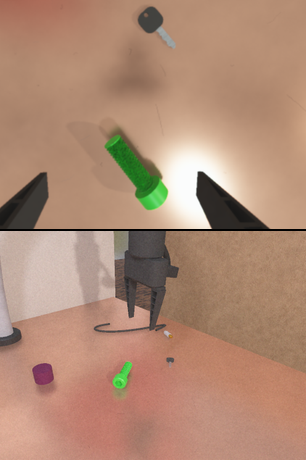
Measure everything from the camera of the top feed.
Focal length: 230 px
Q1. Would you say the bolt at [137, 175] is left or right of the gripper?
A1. Right.

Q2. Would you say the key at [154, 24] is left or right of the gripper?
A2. Right.

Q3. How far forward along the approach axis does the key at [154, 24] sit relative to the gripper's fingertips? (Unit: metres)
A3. 0.126 metres.

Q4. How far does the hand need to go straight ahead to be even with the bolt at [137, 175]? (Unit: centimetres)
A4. 10.7 centimetres.

